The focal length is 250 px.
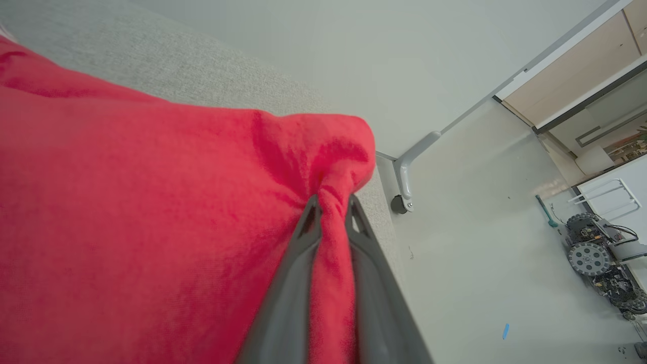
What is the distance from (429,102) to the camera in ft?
2.276

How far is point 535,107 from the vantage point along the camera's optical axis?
315.7 cm

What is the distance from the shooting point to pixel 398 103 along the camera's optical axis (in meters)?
0.690

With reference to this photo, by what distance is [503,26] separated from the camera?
20.63 inches

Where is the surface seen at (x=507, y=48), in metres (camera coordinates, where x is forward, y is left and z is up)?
(0.570, -0.431, 0.310)

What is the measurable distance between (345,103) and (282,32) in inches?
9.43

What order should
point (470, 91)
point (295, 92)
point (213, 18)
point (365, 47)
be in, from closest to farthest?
point (295, 92) → point (213, 18) → point (365, 47) → point (470, 91)

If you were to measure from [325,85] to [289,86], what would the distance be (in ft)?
1.187

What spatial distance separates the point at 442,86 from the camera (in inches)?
25.59

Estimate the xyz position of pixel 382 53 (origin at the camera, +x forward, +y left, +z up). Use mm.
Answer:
(565, -135, 289)

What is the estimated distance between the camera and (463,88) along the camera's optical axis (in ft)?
2.163

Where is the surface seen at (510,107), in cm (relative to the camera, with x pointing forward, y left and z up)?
(315.4, -241.1, 94.5)

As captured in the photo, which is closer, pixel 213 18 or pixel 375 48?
pixel 213 18

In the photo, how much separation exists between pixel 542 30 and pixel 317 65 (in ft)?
1.673

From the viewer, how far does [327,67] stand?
0.587 meters

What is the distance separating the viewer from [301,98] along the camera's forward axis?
0.286 m

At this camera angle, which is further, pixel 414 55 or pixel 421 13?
pixel 414 55

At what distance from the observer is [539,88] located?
9.516ft

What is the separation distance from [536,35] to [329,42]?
1.546 feet

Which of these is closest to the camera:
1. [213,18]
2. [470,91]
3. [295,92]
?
[295,92]

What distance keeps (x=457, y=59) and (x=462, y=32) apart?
0.219ft

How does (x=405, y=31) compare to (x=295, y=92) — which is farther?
(x=405, y=31)

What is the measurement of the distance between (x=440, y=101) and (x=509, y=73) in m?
0.174
